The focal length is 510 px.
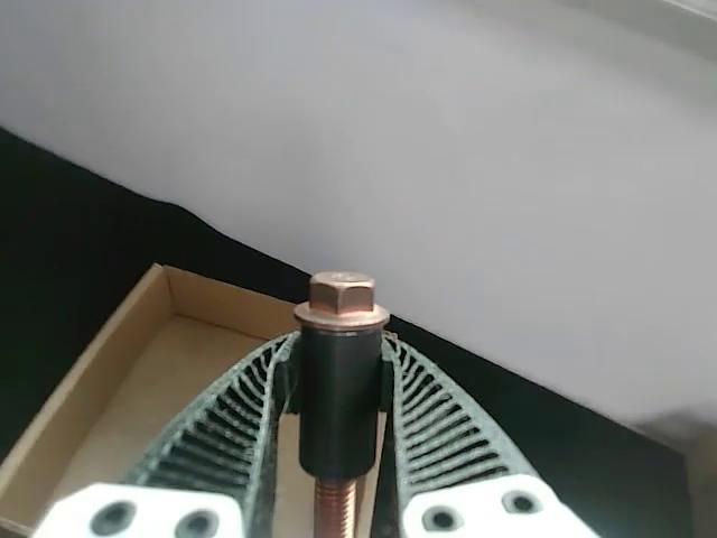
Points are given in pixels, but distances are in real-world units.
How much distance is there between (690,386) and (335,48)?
30.9cm

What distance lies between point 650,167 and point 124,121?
0.36 meters

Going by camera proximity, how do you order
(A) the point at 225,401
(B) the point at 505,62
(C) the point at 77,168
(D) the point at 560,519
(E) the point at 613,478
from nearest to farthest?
(D) the point at 560,519, (A) the point at 225,401, (B) the point at 505,62, (E) the point at 613,478, (C) the point at 77,168

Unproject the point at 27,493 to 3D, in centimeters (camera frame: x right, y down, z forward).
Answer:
(-15.8, 11.1, 24.6)

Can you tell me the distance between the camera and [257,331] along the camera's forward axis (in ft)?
1.18

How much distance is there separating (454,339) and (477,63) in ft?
0.65

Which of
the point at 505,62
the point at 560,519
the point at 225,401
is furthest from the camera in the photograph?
the point at 505,62

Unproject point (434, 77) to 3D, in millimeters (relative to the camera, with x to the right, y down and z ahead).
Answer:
(46, -106, 289)

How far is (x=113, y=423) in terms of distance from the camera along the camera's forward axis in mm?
295

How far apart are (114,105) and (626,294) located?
38.2 centimetres

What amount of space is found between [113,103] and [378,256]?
0.757 feet

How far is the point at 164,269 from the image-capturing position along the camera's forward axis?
343mm

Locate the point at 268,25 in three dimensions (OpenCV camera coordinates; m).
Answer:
(-0.051, -0.145, 0.309)

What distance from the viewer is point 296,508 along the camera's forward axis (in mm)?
281

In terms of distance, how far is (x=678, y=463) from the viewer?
34.8cm

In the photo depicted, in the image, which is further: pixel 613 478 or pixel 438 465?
pixel 613 478

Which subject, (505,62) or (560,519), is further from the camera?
(505,62)

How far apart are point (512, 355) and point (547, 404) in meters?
0.04

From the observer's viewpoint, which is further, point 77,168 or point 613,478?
point 77,168

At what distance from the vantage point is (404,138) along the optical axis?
1.035ft

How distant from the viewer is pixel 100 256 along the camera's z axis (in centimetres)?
39.9

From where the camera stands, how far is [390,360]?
0.406ft

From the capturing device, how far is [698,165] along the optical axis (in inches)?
10.31
